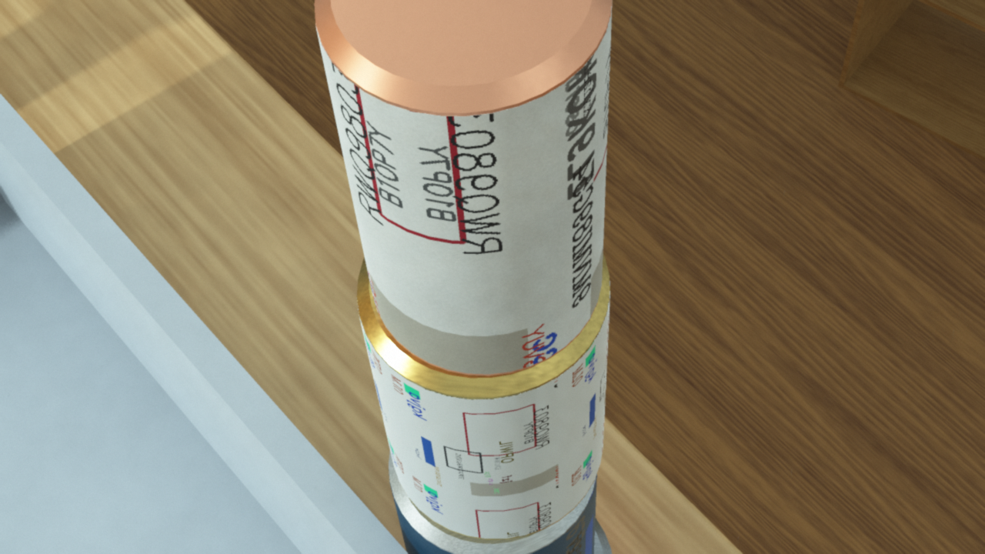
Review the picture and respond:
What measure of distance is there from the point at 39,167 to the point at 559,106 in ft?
1.222

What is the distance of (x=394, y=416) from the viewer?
0.448m

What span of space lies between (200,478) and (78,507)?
0.185 ft

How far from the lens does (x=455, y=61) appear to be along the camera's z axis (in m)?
0.309

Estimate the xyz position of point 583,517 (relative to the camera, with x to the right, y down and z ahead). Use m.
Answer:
(0.032, 0.084, 0.513)

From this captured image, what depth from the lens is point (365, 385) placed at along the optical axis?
698mm

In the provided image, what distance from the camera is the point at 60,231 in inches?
25.76

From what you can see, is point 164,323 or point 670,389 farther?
point 670,389

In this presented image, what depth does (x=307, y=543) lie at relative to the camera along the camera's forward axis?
2.019ft

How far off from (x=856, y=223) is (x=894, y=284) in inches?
3.76

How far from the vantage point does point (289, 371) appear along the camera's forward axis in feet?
2.310

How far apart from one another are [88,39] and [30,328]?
0.191 meters

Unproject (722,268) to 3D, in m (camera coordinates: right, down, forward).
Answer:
(0.278, -0.010, 1.774)

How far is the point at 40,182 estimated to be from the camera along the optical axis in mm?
621

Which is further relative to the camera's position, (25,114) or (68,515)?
(25,114)

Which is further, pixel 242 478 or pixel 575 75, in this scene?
pixel 242 478

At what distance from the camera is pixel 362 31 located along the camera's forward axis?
0.315m
